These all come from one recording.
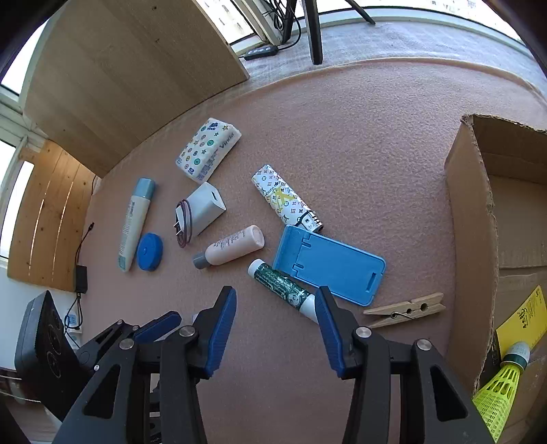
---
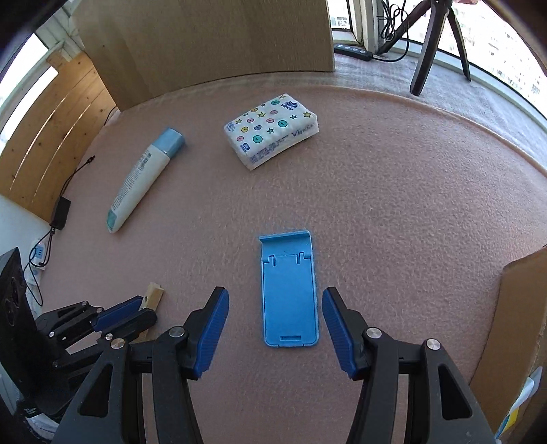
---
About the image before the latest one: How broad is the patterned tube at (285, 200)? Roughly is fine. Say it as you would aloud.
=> Two centimetres.
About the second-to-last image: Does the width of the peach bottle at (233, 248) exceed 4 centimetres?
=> Nope.
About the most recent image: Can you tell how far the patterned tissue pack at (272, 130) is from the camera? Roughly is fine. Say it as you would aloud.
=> Sixteen centimetres.
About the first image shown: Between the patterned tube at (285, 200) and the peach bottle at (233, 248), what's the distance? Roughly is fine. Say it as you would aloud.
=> Six centimetres.
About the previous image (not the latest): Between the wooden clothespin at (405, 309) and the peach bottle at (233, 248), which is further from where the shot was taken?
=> The peach bottle.
